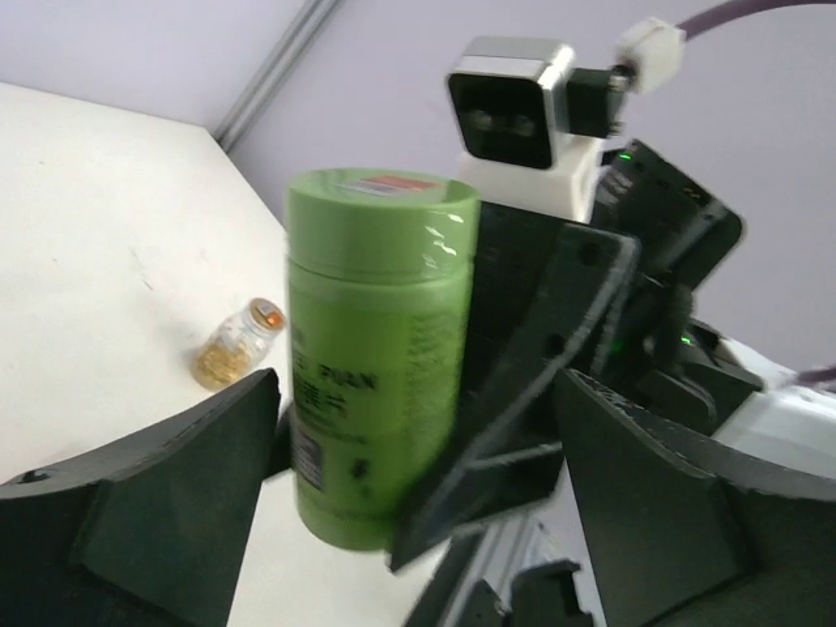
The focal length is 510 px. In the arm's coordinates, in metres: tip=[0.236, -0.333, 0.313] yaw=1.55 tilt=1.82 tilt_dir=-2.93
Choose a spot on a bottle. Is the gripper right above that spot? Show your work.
Bottle: pixel (379, 353)
Going straight down, the gripper lands at: (415, 380)
Gap right in the picture ~ -0.022 m
Gap up in the picture ~ -0.019 m (as if seen from straight overhead; perspective puts the point's pixel above the landing spot)
Picture right, in the arm's axes = (cos(yaw), sin(yaw)) = (cos(1.55), sin(1.55)) = (0.021, 1.000)
Picture up, in the arm's axes = (-sin(yaw), cos(yaw)) = (-1.000, 0.021)
Move = gap right * picture right + gap up * picture up = -0.022 * (0.021, 1.000) + (-0.019) * (-1.000, 0.021) = (0.019, -0.022) m
New position = tip + move = (0.236, -0.333) + (0.019, -0.022) = (0.255, -0.355) m
Length of the move = sqrt(0.019**2 + (-0.022)**2) = 0.029 m
Lined up (within 0.02 m)? 0.029 >= 0.02, so no
